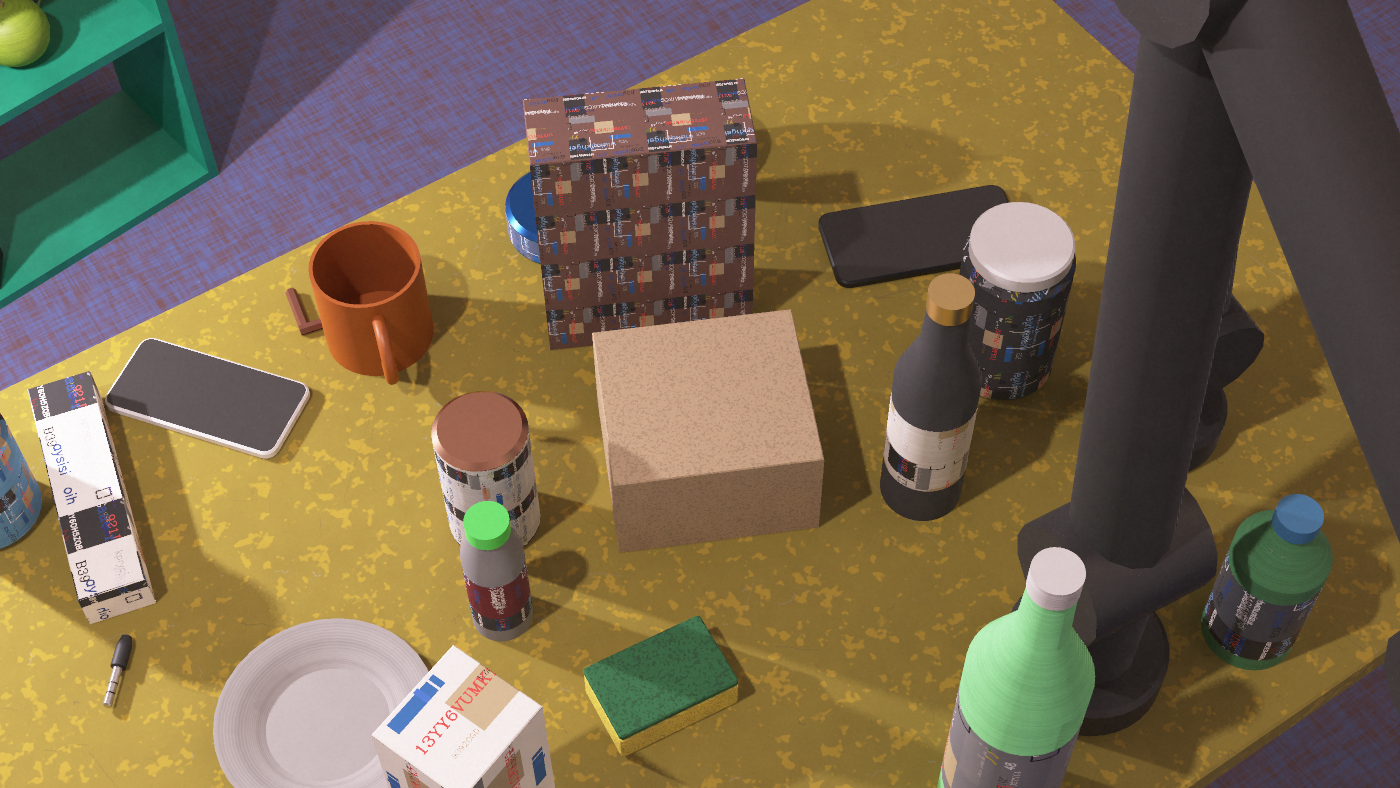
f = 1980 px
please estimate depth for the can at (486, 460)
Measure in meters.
1.33 m
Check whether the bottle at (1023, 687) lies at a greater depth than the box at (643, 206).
nope
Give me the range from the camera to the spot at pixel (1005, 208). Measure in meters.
1.42 m
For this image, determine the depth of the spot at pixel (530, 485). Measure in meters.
1.38 m
